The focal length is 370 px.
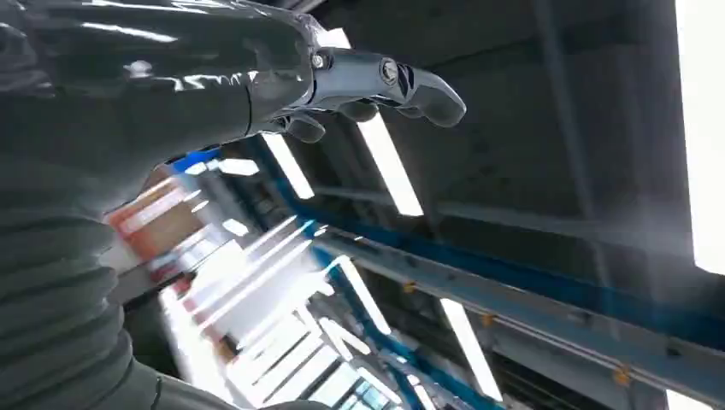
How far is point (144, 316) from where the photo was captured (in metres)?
0.95

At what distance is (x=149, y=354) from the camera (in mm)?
888

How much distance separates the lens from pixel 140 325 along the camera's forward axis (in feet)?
3.04
